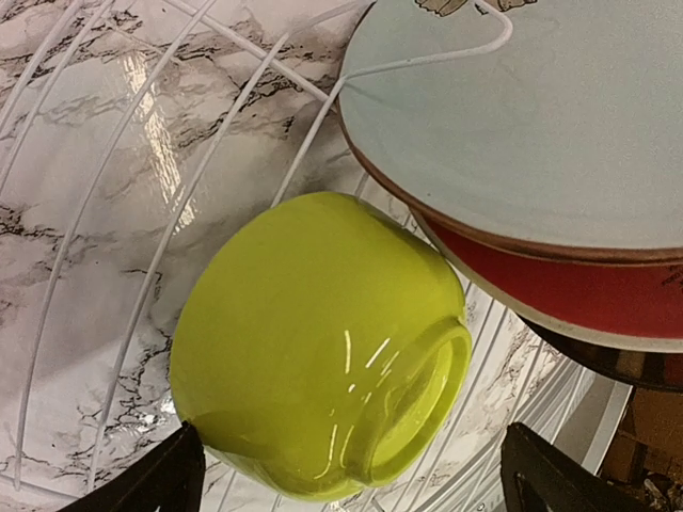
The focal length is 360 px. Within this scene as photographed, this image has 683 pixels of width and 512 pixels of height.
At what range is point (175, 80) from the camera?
0.119 meters

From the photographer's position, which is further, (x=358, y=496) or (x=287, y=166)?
(x=358, y=496)

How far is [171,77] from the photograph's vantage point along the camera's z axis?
11.8cm

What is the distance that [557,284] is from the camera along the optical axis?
0.087 meters

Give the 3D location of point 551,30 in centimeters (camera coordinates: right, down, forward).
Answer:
(7.3, -8.3, 9.6)

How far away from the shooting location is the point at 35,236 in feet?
0.325

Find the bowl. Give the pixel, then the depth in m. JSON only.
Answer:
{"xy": [320, 395], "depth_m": 0.080}

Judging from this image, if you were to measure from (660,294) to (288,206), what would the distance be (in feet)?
0.353

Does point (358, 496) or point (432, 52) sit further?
point (358, 496)

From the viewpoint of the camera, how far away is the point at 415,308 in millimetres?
89

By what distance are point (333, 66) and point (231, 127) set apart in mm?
59

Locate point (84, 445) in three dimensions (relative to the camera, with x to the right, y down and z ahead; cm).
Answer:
(-11.5, 8.0, 11.5)

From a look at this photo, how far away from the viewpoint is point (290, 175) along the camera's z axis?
6.01 inches

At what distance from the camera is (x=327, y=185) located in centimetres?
16.2

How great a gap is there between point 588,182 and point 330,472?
95 mm

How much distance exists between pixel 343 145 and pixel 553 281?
113 millimetres

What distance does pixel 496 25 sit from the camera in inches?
4.50

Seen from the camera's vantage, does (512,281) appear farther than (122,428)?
No
